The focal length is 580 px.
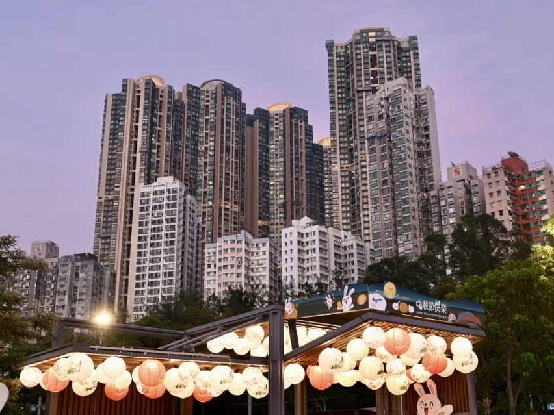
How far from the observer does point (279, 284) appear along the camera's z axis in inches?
2852

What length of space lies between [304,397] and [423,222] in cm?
6421

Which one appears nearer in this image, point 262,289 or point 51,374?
point 51,374

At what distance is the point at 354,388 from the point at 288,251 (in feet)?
153

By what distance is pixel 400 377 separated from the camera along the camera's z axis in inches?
399

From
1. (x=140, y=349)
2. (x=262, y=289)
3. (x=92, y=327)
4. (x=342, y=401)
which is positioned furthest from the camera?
(x=262, y=289)

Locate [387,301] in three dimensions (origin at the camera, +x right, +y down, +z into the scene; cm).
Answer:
(176, 149, 930)

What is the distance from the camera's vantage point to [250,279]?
231 feet

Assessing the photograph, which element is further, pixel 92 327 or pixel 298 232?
pixel 298 232

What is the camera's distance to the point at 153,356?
29.3ft

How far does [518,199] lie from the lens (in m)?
66.0

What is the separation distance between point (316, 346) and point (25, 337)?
19.6ft

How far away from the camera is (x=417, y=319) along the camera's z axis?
9526mm

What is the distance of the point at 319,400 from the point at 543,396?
44.7ft

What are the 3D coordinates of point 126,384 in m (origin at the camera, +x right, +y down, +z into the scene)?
(-2.49, 2.93, 9.61)

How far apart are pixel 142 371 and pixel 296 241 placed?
207ft

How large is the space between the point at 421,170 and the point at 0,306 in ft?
228

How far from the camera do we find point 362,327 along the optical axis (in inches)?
364

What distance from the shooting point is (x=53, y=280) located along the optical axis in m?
79.3

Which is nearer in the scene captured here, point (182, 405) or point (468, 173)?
point (182, 405)

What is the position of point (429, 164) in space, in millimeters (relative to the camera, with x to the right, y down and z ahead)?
(19729, -5551, 75532)

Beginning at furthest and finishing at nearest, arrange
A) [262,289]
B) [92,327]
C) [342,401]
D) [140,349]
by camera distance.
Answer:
[262,289]
[342,401]
[92,327]
[140,349]

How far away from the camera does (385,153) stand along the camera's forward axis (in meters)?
76.9
